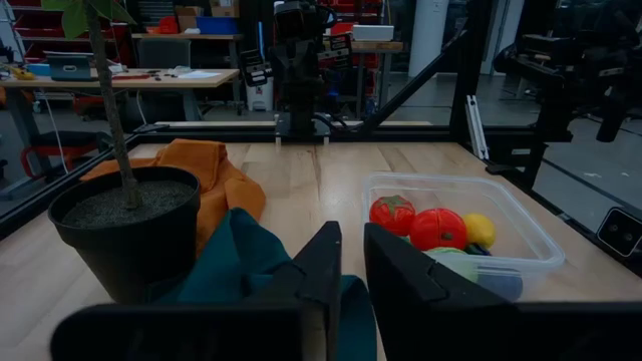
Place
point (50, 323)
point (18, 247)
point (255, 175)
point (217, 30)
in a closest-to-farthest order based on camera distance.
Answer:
point (50, 323), point (18, 247), point (255, 175), point (217, 30)

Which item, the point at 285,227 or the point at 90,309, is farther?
the point at 285,227

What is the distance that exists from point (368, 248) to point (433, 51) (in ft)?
15.57

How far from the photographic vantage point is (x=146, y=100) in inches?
97.35

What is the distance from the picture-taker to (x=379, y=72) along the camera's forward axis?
319.9 centimetres

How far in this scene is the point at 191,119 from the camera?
98.34 inches

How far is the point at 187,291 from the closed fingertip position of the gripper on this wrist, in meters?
0.19

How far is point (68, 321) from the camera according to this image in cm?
3.5

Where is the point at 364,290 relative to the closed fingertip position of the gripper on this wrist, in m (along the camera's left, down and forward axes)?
(-0.026, 0.074, 0.176)

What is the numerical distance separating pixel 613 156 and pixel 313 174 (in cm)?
410.0

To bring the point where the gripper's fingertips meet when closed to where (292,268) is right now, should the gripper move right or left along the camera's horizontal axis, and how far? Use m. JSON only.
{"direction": "left", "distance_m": 0.017}

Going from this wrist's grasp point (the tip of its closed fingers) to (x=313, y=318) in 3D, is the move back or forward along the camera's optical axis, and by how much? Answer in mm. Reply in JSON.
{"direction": "back", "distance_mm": 68}

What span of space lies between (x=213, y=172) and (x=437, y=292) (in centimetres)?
51.2

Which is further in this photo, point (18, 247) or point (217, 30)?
point (217, 30)

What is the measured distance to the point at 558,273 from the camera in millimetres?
348

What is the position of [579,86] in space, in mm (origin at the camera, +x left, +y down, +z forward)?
(-577, -219, 724)

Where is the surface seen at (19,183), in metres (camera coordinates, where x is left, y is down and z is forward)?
(2.372, -0.009, 2.513)

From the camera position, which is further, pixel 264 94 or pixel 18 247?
pixel 264 94

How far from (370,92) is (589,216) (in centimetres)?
228.5

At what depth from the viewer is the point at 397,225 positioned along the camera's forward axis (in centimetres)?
36.0

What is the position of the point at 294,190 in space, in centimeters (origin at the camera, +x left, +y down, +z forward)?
(4.6, 0.9, 52.4)

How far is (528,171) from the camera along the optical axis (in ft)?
2.61

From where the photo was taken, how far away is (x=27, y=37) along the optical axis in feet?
12.02

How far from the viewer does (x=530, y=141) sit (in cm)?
77.1

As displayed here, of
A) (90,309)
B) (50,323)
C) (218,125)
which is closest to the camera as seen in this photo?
(90,309)

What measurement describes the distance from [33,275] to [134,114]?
97.90 inches

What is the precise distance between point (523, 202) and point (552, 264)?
0.27 metres
